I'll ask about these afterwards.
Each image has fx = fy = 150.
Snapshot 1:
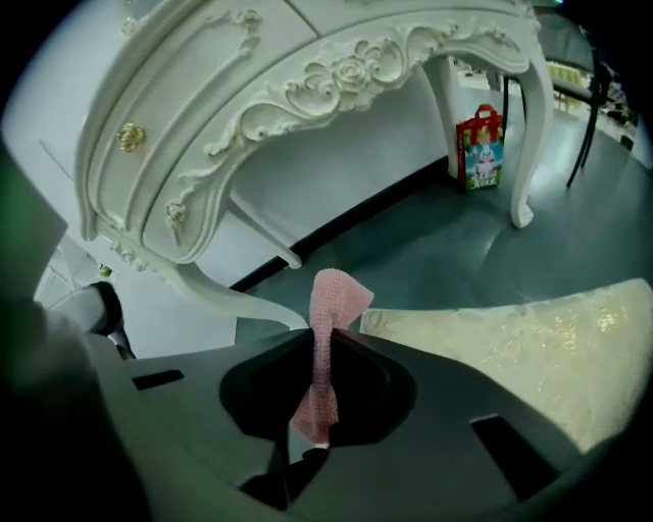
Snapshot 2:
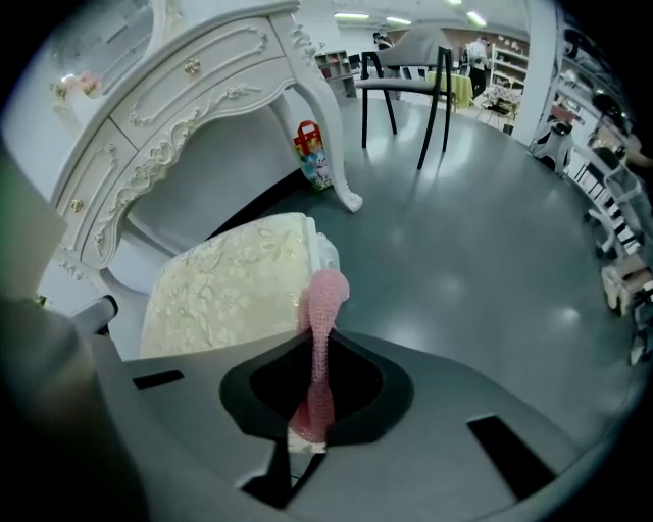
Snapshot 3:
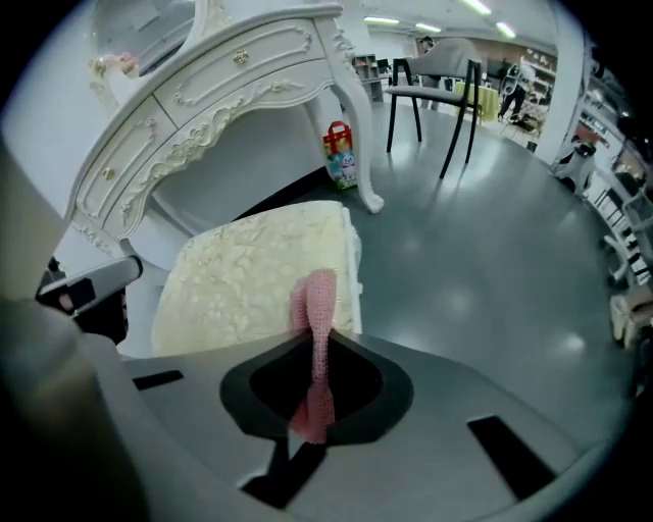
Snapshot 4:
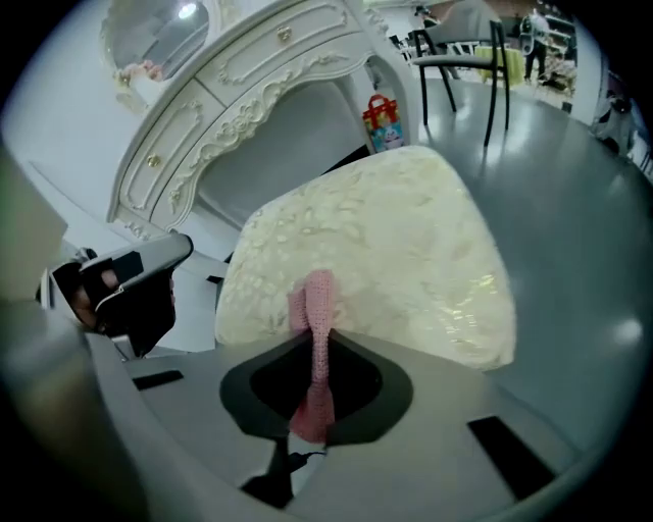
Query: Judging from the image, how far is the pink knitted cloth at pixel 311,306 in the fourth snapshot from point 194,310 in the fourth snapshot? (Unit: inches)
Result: A string stretched from the pink knitted cloth at pixel 311,306 in the fourth snapshot to point 194,310 in the fourth snapshot would measure 47.6 inches.
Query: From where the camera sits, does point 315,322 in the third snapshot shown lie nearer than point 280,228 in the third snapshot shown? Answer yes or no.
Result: yes
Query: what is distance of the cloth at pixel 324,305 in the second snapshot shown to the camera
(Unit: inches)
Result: Along the camera's viewing axis, the cloth at pixel 324,305 in the second snapshot shown is 3.9 inches out.
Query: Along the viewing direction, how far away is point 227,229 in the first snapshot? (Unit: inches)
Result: Point 227,229 in the first snapshot appears at a camera distance of 25.9 inches.
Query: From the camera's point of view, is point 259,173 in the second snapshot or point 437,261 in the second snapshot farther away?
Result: Of the two, point 437,261 in the second snapshot and point 259,173 in the second snapshot, the farther is point 259,173 in the second snapshot.
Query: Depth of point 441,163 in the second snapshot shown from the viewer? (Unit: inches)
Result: From where the picture was taken, point 441,163 in the second snapshot shown is about 27.8 inches away.
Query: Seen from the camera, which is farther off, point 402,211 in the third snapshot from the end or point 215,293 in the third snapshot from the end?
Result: Of point 402,211 in the third snapshot from the end and point 215,293 in the third snapshot from the end, the camera is farther from point 402,211 in the third snapshot from the end.
